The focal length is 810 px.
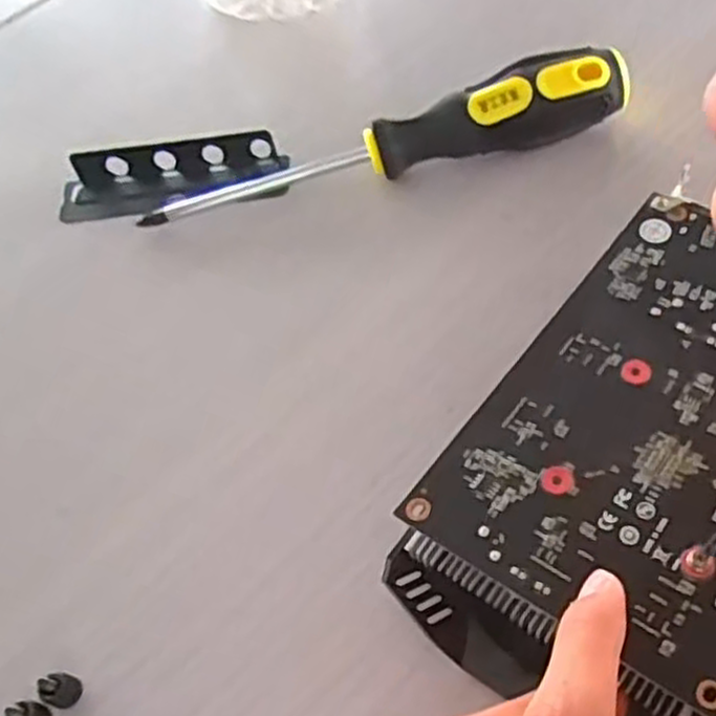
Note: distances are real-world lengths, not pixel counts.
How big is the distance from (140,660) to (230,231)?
6.78 inches

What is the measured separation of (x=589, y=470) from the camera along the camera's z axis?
0.707 feet

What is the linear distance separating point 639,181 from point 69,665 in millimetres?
272

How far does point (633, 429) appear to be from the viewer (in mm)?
220

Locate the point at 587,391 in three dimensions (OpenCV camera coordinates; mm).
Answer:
(67, 10, 231)

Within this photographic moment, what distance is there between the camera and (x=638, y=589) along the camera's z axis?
19.3cm

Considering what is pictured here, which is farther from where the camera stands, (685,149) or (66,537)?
(685,149)

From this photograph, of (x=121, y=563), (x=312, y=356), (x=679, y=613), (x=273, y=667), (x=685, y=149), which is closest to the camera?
(x=679, y=613)

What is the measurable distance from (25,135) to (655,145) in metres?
0.278

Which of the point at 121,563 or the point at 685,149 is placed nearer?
the point at 121,563

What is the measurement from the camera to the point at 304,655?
23.9cm

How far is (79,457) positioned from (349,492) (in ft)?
0.301

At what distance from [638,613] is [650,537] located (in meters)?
0.021

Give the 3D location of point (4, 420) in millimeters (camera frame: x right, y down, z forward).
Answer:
(-118, 23, 302)

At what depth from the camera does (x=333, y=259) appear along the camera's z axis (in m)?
0.333

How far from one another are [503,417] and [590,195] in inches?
5.42

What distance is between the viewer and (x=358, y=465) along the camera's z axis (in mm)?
273

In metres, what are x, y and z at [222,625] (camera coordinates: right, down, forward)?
(-0.040, 0.081, 0.248)

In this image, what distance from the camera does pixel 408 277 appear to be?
12.61 inches

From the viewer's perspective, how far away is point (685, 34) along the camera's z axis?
0.390m

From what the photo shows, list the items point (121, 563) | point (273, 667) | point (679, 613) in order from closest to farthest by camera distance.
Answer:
point (679, 613)
point (273, 667)
point (121, 563)

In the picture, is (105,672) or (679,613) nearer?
(679,613)

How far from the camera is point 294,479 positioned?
0.274 meters
